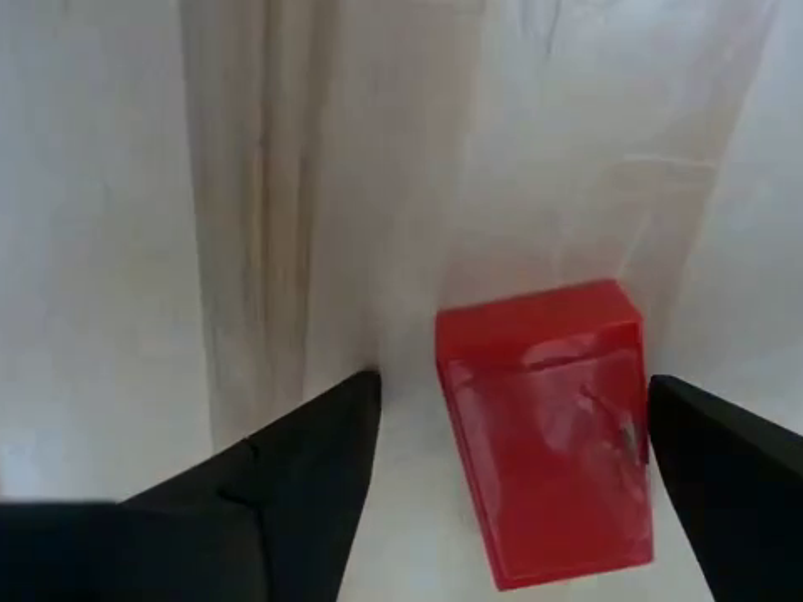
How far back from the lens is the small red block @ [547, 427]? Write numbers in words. four inches
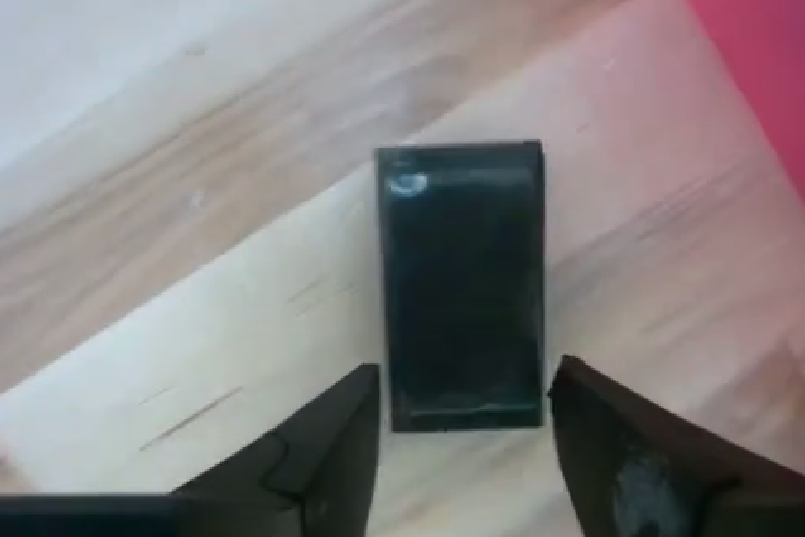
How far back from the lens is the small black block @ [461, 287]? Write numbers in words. four inches
